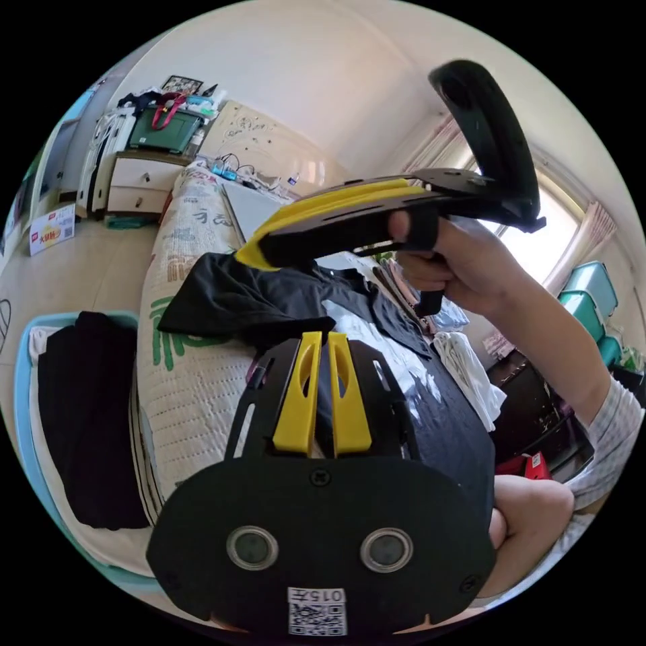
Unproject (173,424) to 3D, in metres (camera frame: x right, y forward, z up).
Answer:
(-0.138, 0.123, -0.085)

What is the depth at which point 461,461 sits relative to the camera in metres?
0.26

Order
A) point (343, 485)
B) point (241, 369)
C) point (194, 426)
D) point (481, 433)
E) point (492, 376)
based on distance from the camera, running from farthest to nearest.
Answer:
point (492, 376) > point (481, 433) > point (241, 369) > point (194, 426) > point (343, 485)

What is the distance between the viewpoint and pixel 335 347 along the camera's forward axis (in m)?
0.11

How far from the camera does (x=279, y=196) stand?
141.0cm

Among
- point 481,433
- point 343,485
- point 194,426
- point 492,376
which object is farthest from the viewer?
point 492,376

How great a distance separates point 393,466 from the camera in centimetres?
4.7

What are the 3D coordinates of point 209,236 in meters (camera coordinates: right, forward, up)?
(-0.277, 0.367, 0.223)

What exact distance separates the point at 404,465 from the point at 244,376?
185 millimetres

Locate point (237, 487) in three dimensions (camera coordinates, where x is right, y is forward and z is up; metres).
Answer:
(-0.026, 0.041, -0.047)

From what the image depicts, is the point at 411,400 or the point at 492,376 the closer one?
the point at 411,400

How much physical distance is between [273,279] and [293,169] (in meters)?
2.16

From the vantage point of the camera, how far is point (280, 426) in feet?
0.22

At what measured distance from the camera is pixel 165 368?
15.1cm

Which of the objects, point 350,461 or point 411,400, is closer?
point 350,461

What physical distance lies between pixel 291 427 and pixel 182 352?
17.8 centimetres

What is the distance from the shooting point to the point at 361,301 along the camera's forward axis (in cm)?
49.8

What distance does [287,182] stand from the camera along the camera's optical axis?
1422mm

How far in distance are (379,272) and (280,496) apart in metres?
1.03

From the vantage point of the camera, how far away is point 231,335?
21.6cm

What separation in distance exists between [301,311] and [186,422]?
0.760 feet

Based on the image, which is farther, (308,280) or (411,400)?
(308,280)
